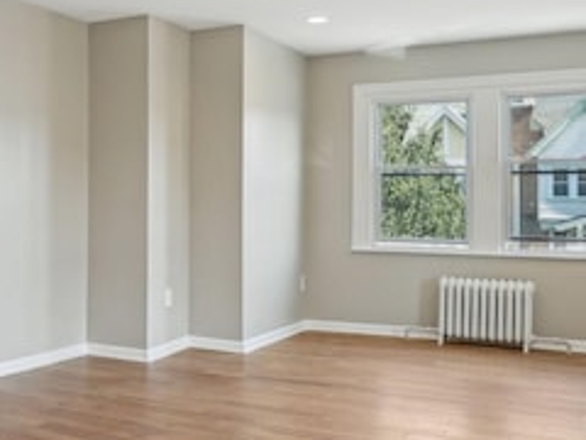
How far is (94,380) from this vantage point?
199 inches

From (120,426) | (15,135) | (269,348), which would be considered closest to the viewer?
(120,426)

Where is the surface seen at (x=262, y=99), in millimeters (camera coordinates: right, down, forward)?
(-265, -956, 6481)

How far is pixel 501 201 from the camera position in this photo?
23.0ft

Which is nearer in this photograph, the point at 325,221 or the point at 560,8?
the point at 560,8

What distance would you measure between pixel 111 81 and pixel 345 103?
93.0 inches

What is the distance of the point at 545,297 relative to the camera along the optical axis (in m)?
6.91

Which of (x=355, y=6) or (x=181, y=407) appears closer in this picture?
(x=181, y=407)

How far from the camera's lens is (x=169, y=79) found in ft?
19.5

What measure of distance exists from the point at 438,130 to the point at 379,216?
86 cm

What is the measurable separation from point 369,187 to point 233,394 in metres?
2.93

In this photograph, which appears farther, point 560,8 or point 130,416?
point 560,8

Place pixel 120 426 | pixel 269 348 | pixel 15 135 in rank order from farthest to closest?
pixel 269 348 → pixel 15 135 → pixel 120 426

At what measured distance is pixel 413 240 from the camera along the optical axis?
7290 millimetres

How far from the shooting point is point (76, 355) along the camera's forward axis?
569cm

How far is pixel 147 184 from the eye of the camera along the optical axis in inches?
223

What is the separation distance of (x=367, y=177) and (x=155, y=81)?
7.63ft

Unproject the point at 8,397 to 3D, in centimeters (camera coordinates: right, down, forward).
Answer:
(-166, 104, 451)

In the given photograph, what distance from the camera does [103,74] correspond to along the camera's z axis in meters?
5.76

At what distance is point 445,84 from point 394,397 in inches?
119

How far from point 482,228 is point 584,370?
55.7 inches

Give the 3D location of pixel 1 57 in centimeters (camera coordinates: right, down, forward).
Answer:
(-187, -105, 494)
